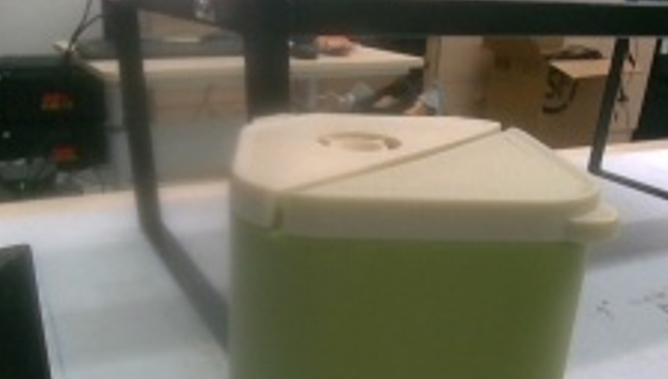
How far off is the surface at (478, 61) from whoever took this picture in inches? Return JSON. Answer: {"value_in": 113.0}
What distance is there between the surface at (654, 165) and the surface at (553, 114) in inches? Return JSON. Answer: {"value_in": 88.0}
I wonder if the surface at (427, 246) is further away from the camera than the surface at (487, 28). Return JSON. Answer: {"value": false}
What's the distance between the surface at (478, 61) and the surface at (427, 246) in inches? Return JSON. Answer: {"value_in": 113.9}
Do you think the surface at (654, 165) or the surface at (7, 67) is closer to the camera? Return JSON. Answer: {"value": "surface at (654, 165)"}
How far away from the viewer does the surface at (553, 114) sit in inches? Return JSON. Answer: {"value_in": 108.6}
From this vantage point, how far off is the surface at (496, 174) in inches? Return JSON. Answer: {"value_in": 4.3}
